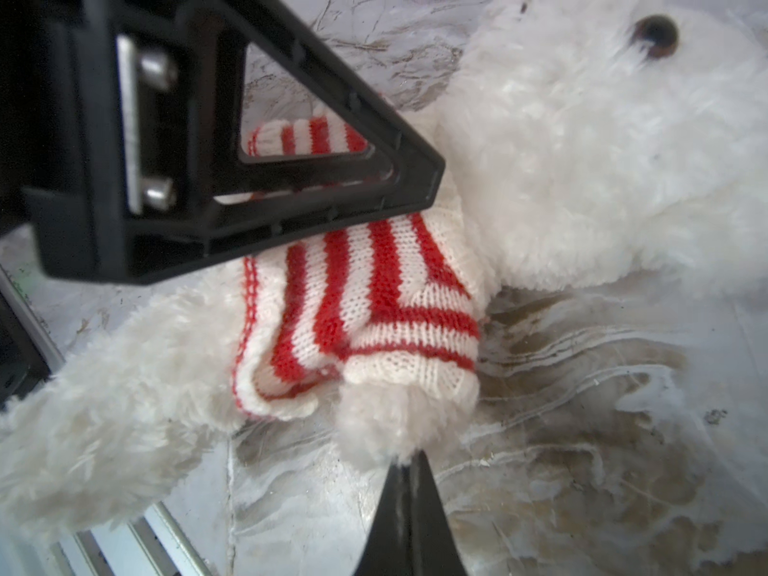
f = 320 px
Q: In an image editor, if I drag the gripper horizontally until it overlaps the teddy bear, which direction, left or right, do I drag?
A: Right
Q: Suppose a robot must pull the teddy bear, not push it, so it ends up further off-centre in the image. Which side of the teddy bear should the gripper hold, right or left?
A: Right
